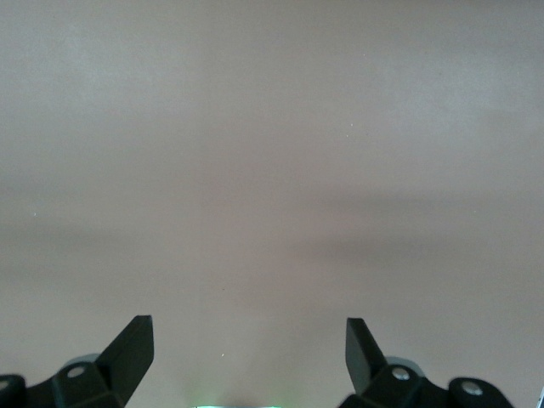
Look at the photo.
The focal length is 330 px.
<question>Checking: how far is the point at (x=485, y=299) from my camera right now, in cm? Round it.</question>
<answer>63 cm</answer>
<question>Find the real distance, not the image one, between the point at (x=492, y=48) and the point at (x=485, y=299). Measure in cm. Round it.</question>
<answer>45 cm</answer>
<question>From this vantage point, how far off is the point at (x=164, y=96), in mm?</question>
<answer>517 mm</answer>
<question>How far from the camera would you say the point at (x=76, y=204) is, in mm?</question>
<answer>550 mm</answer>
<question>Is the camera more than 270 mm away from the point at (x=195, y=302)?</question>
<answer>Yes</answer>
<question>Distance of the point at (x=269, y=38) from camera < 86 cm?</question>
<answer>Yes</answer>
